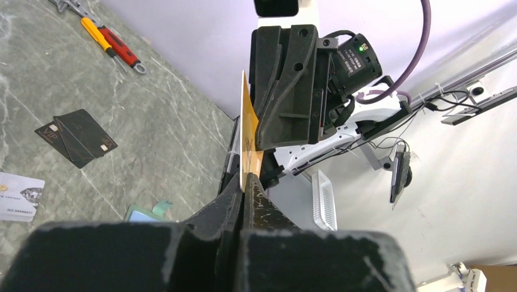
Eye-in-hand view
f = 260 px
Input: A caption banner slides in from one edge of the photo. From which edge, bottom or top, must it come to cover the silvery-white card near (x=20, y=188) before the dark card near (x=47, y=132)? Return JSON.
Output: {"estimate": "bottom"}
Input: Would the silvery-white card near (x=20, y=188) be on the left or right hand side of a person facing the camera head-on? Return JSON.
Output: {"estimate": "right"}
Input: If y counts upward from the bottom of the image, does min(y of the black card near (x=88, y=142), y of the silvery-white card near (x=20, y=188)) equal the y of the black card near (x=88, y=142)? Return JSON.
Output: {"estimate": "no"}
